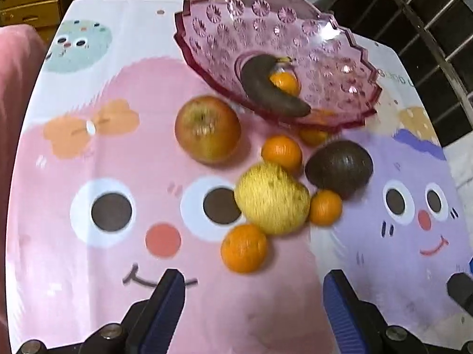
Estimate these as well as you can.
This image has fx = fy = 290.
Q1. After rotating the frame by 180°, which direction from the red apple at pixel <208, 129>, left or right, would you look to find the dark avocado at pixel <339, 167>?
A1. left

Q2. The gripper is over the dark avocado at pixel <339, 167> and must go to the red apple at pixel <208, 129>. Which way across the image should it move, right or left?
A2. left

